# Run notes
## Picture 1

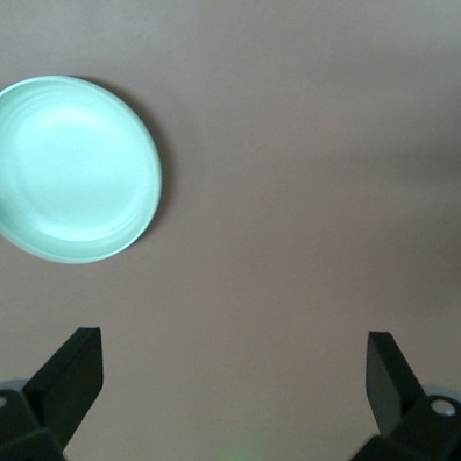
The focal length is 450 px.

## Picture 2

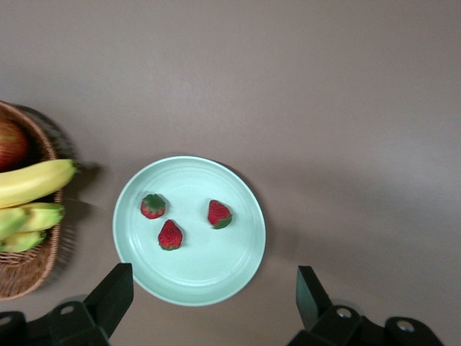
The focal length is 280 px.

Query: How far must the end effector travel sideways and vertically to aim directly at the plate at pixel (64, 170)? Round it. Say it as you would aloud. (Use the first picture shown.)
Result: Left by eight inches, up by two inches
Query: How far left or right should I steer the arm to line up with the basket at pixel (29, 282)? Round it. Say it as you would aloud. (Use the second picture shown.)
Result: Left by eleven inches
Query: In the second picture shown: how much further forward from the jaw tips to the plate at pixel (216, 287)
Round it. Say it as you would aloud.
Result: Eight inches
